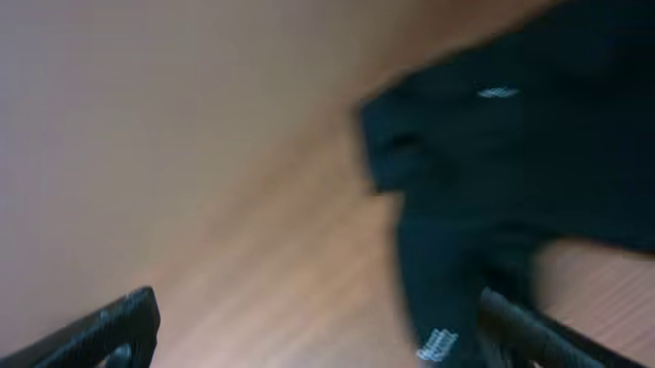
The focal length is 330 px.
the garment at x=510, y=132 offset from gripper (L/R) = 19.6 cm right
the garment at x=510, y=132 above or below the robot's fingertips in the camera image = above
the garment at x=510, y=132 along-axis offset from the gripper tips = 27.2 cm
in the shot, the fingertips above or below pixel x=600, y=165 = below
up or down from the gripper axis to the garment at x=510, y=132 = down
